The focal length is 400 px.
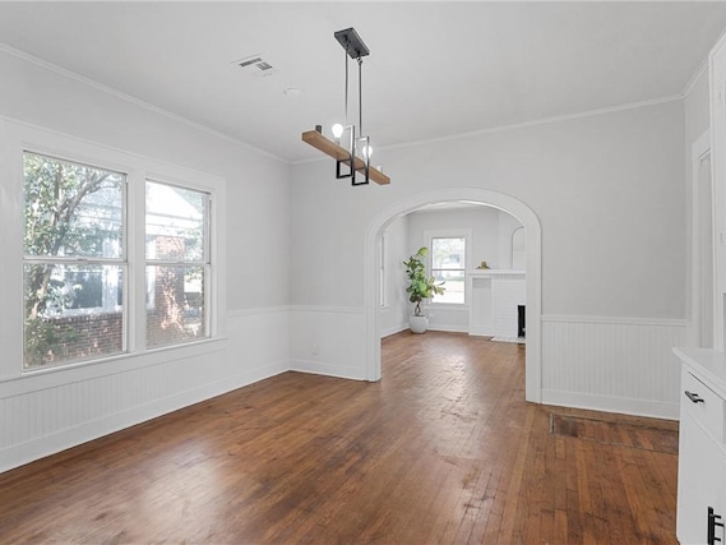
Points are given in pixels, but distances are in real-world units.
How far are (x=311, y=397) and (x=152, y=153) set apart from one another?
299cm

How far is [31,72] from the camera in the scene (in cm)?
298

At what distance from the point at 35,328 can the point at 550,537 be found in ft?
12.2

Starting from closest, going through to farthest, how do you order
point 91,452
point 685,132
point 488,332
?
point 91,452
point 685,132
point 488,332

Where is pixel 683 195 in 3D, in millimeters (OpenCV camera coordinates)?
(2947, -705, 3722)

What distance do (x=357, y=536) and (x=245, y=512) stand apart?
2.23 ft

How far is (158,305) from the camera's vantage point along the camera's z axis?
405cm

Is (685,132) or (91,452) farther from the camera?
(685,132)

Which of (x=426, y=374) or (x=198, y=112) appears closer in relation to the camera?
(x=198, y=112)

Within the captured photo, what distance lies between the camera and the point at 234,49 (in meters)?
2.88

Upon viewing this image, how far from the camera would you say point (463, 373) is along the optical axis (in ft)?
18.3

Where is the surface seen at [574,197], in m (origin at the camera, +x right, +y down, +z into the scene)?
(2.18, -0.78, 4.16)

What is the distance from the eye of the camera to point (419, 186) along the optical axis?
4.96 metres

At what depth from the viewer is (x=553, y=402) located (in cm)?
422

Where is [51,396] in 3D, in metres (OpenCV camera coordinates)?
(-2.38, 0.95, 3.08)

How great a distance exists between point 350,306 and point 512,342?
13.7 feet

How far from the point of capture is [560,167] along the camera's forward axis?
4226 millimetres

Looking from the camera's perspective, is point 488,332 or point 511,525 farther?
point 488,332

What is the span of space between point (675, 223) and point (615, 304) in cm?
90

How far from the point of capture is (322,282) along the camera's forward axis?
18.3 ft

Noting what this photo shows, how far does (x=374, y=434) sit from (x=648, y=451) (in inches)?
83.8

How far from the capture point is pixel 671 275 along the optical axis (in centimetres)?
378

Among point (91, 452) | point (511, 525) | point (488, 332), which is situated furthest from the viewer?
point (488, 332)
